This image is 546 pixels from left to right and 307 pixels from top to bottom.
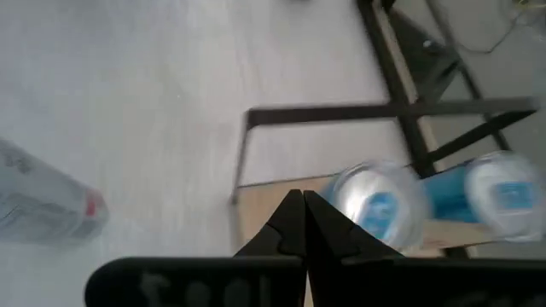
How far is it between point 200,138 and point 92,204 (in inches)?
5.21

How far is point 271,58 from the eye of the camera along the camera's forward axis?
400 millimetres

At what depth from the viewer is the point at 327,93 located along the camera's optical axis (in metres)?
0.395

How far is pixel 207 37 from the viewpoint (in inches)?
15.46

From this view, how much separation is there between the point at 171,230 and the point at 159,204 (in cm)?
3.2

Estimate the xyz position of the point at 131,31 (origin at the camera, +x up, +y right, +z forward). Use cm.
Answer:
(16.8, -19.7, 37.2)

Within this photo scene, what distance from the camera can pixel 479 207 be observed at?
0.160 meters

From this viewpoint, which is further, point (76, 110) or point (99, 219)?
point (76, 110)

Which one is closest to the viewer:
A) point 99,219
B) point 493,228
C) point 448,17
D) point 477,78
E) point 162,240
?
point 493,228

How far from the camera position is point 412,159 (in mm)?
379

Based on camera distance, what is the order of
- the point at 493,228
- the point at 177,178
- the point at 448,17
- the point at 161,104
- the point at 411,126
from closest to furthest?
the point at 493,228 → the point at 177,178 → the point at 161,104 → the point at 411,126 → the point at 448,17

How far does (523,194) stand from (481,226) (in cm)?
3.4

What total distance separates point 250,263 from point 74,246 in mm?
309

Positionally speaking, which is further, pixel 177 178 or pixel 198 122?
pixel 198 122

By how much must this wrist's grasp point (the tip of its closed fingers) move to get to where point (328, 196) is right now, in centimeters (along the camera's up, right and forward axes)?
(-0.5, 1.8, 4.0)

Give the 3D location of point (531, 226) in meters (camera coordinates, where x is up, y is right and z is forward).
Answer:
(-0.042, 0.147, 0.157)

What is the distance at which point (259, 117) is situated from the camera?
5.82 inches

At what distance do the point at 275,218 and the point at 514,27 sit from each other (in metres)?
3.127

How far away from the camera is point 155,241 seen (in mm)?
279

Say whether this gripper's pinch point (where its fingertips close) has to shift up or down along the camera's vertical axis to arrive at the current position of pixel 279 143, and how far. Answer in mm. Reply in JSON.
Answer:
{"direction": "up", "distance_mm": 32}

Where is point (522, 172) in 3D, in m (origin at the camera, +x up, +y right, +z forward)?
(-0.012, 0.157, 0.174)

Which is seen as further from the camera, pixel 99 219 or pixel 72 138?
pixel 72 138

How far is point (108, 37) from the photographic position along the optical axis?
0.361 metres

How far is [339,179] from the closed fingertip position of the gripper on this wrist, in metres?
0.046

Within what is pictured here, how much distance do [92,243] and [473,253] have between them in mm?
421

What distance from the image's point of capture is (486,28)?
7.139ft

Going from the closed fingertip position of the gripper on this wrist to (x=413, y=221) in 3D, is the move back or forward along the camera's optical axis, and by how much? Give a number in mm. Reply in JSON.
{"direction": "forward", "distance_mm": 34}
